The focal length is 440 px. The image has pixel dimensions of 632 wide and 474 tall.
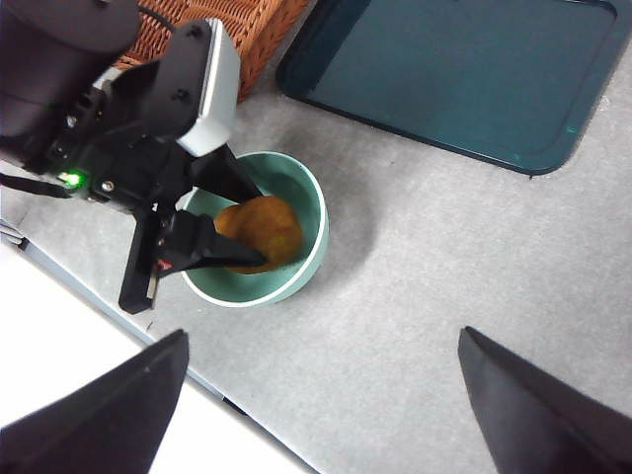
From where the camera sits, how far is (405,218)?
34.3 centimetres

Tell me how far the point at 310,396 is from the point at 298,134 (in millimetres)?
223

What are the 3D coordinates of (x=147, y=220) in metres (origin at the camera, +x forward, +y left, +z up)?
(0.263, 0.104, 0.009)

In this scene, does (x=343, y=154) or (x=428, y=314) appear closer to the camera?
(x=428, y=314)

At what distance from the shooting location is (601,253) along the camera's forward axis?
29.2 centimetres

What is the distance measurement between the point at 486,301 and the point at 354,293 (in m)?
0.093

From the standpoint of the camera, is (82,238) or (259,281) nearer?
(259,281)

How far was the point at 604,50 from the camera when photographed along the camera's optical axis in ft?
1.084

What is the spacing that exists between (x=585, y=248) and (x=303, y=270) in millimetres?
187

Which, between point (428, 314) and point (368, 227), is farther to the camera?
point (368, 227)

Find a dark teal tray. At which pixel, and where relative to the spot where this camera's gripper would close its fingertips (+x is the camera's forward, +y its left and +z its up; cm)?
[465, 70], offset (24.2, -11.5, 16.5)

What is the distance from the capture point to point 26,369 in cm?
40.9

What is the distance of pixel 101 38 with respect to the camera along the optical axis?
0.590 ft

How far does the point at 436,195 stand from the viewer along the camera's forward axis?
341 mm

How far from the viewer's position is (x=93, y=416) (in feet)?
0.262

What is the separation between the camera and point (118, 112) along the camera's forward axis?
22.6 cm

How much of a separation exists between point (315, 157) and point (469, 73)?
5.63 inches

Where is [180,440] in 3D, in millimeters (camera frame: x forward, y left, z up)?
(342, 110, -157)
